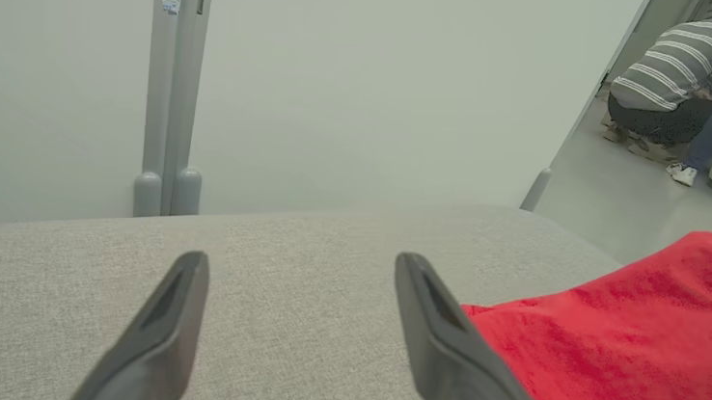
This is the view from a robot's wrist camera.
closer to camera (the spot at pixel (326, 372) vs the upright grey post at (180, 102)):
The spot at pixel (326, 372)
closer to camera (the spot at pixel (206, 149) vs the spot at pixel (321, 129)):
The spot at pixel (206, 149)
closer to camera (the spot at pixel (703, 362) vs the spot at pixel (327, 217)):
The spot at pixel (703, 362)
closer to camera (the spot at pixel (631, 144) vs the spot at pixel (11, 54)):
The spot at pixel (11, 54)
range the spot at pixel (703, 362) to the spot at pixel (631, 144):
101.3 inches
